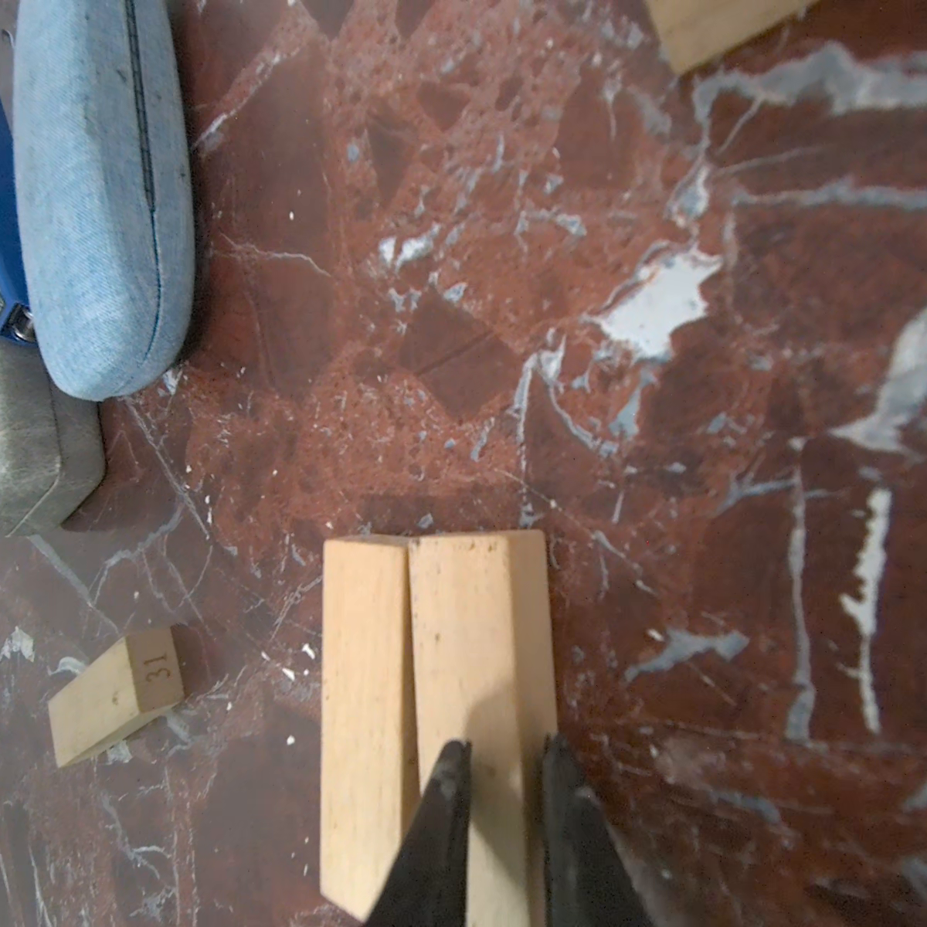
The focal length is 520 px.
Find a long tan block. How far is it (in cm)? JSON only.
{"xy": [480, 590], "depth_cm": 9.5}
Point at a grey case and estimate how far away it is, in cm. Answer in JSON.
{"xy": [22, 436], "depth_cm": 19.3}
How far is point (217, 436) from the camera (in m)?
0.171
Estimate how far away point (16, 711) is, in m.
0.268
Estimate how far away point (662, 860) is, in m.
0.092
